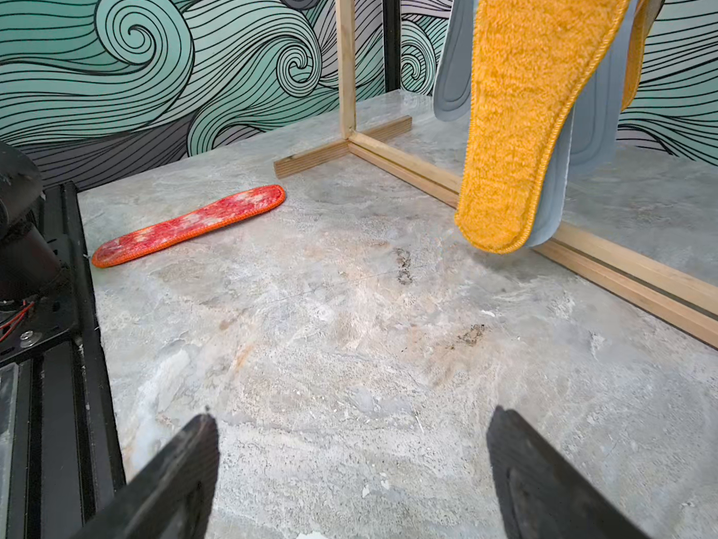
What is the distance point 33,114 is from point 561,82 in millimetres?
745

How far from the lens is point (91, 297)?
0.367 m

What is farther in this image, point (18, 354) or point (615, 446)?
point (18, 354)

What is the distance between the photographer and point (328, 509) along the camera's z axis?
20.9 cm

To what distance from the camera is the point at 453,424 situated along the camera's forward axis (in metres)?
0.244

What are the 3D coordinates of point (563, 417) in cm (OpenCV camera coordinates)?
(13.7, 9.2, 24.4)

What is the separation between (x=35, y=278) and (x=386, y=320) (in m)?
0.355

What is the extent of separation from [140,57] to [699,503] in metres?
0.830

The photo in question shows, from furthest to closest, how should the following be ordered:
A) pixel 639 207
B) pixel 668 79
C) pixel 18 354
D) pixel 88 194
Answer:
pixel 88 194, pixel 668 79, pixel 639 207, pixel 18 354

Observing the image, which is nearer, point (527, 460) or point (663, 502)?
point (527, 460)

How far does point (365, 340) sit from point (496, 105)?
204 millimetres

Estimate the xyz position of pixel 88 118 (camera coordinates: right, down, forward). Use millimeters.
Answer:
(-473, -247, 583)

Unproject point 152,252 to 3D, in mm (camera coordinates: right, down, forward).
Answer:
(-256, -20, 423)

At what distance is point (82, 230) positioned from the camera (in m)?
0.475

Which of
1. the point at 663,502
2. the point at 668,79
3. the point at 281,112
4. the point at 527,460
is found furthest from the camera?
the point at 281,112

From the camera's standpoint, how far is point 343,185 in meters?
0.531

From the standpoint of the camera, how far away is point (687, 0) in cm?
44.9

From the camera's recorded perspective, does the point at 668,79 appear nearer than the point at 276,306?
No

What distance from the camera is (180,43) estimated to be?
1.993 feet

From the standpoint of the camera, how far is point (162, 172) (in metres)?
0.617

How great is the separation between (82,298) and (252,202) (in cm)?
22.4

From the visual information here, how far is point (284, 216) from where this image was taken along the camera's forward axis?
1.538 ft

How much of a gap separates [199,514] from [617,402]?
0.272 m
